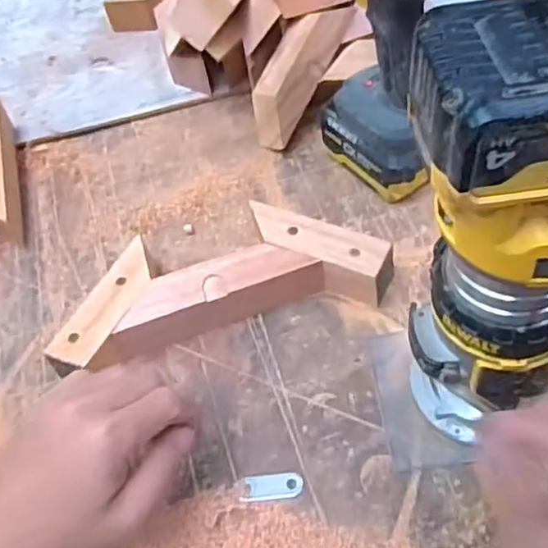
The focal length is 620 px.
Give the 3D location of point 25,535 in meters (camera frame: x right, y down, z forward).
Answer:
(-0.122, 0.129, 0.321)

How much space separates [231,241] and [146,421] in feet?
0.748

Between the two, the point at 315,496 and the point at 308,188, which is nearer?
the point at 315,496

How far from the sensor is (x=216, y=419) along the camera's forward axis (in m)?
0.449

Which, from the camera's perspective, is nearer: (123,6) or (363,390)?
(363,390)

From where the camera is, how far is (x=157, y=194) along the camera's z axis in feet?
1.944

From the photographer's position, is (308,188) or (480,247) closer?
(480,247)

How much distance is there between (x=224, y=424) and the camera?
0.447m

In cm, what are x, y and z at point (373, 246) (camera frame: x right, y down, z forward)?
(7.8, -2.2, 47.4)

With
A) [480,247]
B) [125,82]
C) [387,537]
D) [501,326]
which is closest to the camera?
[480,247]

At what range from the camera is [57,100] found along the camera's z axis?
0.689 metres

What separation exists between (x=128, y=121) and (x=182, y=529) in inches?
16.86

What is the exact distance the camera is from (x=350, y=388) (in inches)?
17.67

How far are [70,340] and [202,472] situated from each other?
0.135 meters

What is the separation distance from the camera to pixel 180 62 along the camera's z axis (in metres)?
0.636

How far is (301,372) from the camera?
0.462 meters

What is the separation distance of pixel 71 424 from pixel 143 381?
0.049 metres

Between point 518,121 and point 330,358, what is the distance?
0.956 feet

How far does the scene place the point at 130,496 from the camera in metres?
0.341

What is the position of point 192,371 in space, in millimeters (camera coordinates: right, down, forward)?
(-61, 73, 476)

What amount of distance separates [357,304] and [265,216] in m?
0.104

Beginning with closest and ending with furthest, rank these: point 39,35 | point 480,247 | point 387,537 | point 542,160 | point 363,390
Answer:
1. point 542,160
2. point 480,247
3. point 387,537
4. point 363,390
5. point 39,35

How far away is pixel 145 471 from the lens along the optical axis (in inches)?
13.84
